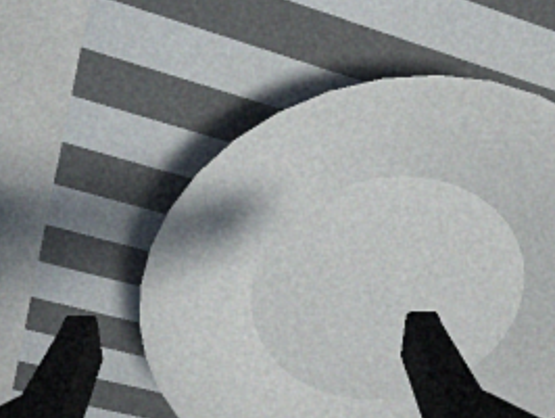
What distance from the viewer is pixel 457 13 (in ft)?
0.584

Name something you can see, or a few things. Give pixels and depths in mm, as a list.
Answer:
- plate [378, 241]: 212 mm

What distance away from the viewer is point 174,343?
215mm

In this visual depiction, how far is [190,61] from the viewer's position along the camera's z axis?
18.0cm

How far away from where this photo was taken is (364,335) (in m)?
0.234

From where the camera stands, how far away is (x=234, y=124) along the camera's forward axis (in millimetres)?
192

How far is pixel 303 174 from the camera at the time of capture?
0.626 feet

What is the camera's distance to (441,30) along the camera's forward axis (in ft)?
0.591

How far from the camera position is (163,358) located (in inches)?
8.48
